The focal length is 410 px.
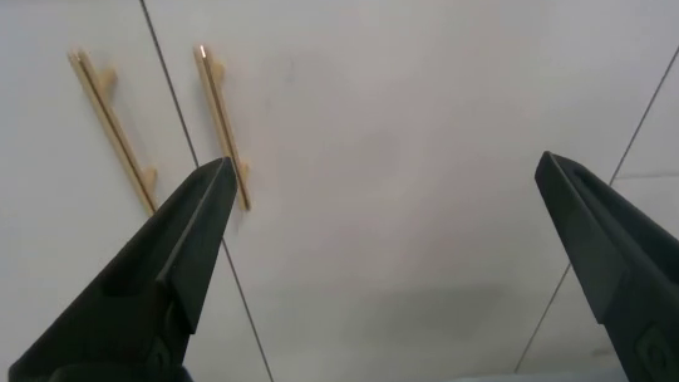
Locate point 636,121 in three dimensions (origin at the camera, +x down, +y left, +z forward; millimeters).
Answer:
(-63, -268, 352)

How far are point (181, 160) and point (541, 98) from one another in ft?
1.00

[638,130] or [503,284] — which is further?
[503,284]

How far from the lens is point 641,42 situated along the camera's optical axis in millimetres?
300

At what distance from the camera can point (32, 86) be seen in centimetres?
29.5

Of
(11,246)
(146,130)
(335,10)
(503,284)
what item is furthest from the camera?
(503,284)

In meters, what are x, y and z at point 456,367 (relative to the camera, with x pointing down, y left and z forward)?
(0.296, -0.196, 0.679)

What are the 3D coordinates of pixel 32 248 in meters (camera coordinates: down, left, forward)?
(0.056, 0.301, 0.410)

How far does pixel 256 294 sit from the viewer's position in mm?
490

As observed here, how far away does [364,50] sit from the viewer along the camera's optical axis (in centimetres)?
28.8

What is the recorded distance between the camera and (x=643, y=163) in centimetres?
38.8

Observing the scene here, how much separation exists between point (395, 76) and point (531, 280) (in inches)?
13.79

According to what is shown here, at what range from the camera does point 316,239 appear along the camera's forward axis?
0.43 m

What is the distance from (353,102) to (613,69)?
0.21 m

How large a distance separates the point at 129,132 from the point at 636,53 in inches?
15.87

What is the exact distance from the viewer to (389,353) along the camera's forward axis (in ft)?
2.05

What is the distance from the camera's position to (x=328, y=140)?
0.34 meters

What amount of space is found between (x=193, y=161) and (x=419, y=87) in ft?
0.64

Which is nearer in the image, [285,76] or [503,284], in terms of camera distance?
[285,76]

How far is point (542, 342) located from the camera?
2.089ft

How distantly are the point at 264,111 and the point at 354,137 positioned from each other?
76mm

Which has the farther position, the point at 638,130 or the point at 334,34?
the point at 638,130

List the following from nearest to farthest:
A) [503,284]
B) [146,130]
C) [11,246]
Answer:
[146,130] → [11,246] → [503,284]
